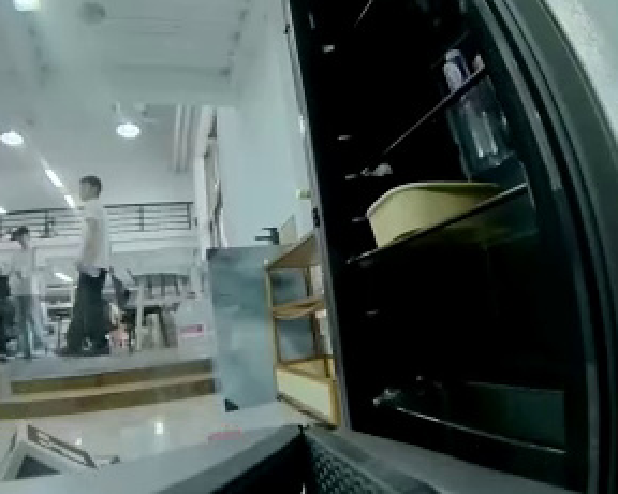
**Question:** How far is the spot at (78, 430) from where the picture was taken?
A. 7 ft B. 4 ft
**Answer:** B.

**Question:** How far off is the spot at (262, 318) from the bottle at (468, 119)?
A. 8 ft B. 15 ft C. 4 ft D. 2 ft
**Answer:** C.

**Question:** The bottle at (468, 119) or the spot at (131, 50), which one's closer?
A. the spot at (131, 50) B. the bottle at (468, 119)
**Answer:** B.

